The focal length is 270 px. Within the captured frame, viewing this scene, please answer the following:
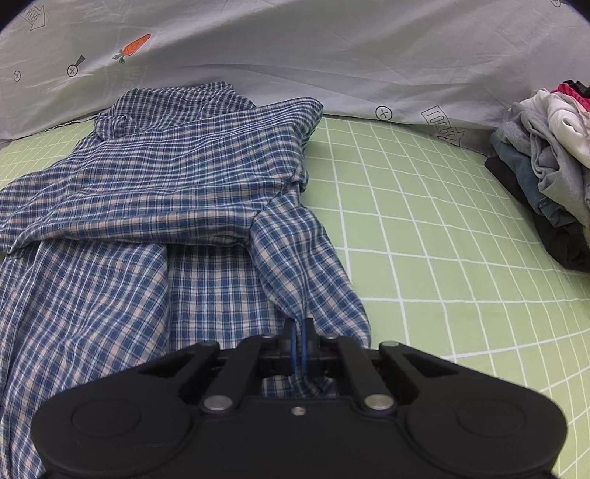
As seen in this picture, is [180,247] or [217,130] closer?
[180,247]

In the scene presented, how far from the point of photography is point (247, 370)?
70 millimetres

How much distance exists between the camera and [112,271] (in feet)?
0.482

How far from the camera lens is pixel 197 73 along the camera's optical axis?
35.7cm

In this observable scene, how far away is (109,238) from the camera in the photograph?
15.4cm

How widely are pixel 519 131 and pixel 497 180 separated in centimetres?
10.9

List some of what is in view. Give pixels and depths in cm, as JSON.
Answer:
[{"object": "green sheet", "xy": [423, 220], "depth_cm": 25.6}, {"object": "grey cloth", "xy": [332, 55], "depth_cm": 34.6}]

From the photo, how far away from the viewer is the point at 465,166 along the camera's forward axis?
37.1 cm

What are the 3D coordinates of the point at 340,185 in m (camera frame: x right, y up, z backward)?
(0.041, 0.072, -0.273)

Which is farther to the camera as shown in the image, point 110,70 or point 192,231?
point 110,70

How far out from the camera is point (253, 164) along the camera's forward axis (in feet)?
0.715

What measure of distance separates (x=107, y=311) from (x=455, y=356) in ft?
0.755

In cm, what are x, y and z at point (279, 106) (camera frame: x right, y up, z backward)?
(-2.3, 15.7, -25.7)

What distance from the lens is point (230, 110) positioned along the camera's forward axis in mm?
322

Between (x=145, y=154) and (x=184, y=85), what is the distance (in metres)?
0.248

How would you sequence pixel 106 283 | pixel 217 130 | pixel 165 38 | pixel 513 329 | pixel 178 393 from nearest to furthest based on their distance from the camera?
pixel 178 393, pixel 106 283, pixel 513 329, pixel 217 130, pixel 165 38

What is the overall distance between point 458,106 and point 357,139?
0.215 m

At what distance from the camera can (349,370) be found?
70 mm
